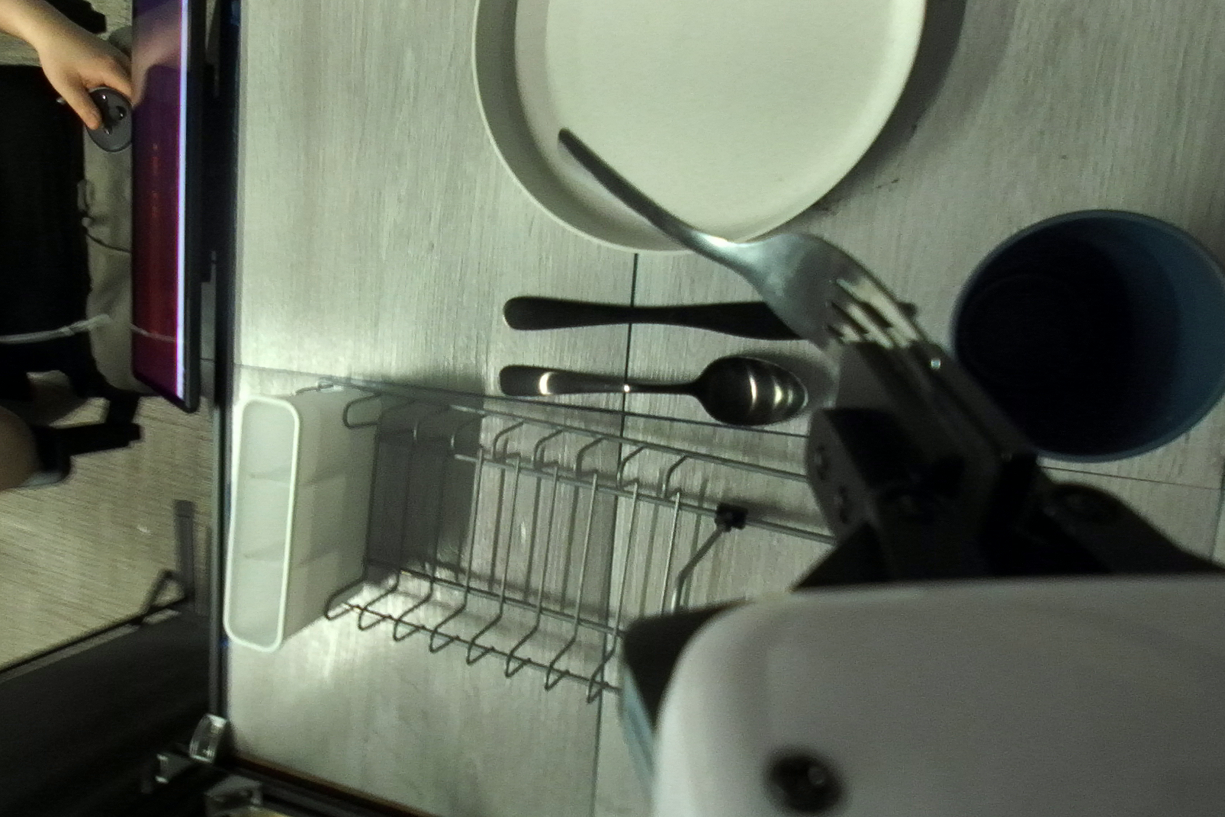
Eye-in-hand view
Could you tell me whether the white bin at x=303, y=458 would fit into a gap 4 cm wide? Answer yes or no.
No.
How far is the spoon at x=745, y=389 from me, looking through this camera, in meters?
0.452 m or so.
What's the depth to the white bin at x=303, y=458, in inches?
The depth is 19.1 in.
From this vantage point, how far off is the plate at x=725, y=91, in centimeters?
46.6 cm.
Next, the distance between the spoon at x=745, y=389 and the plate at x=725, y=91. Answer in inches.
Approximately 6.7 in.
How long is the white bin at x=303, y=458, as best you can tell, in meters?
It comes to about 0.149 m.
